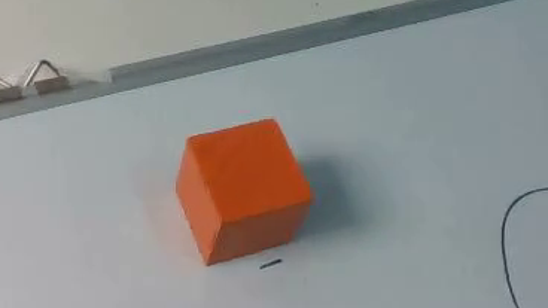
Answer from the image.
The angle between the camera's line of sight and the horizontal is 54°.
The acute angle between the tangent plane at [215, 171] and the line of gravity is 87°.
